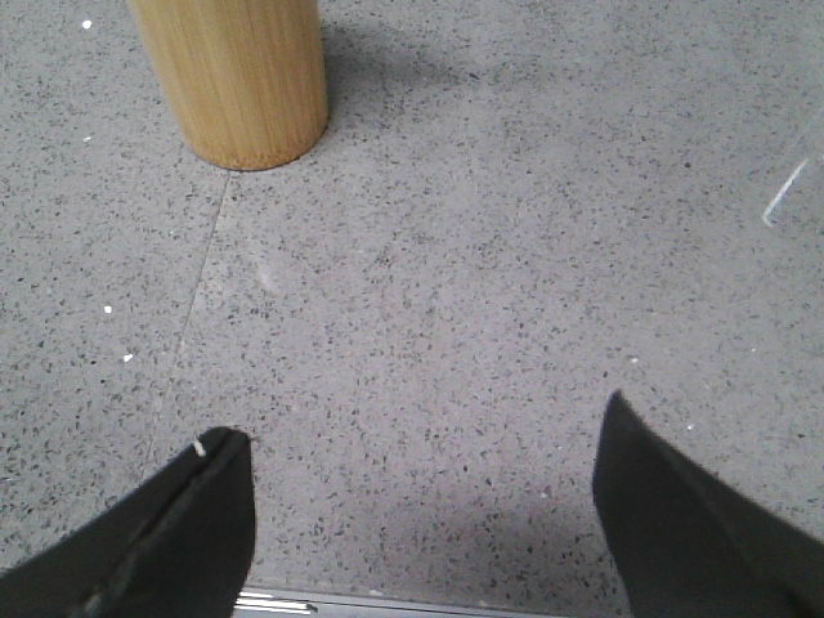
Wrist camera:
[request] How far the fingers are from the bamboo cylinder at column 238, row 63 (millimetres)? Digits only.
[reply] 218
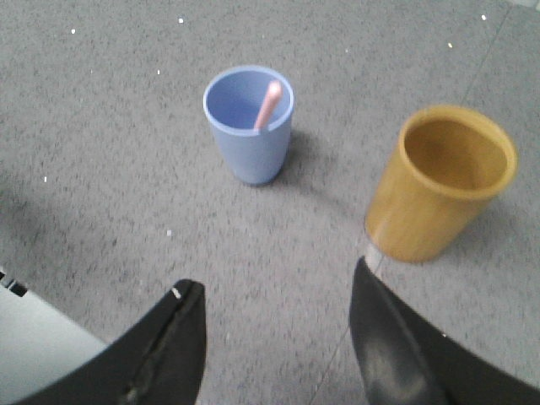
[request] How far the fingers are from the cup at column 452, row 160 (millimetres)? Digits only.
[reply] 283
